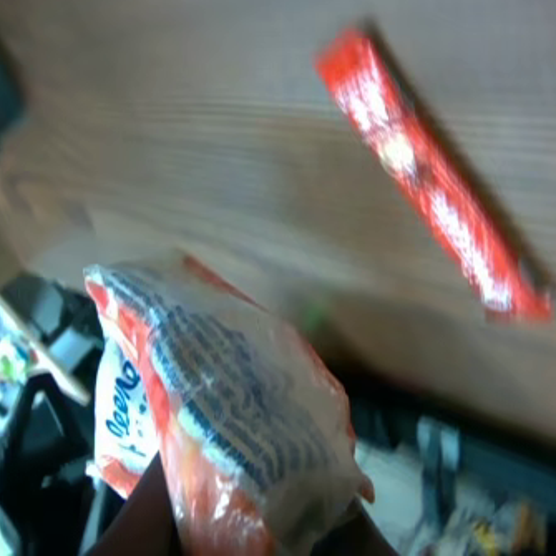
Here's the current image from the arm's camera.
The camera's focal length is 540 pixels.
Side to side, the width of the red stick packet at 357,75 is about 2.5 cm.
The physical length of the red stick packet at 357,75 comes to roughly 15.3 cm.
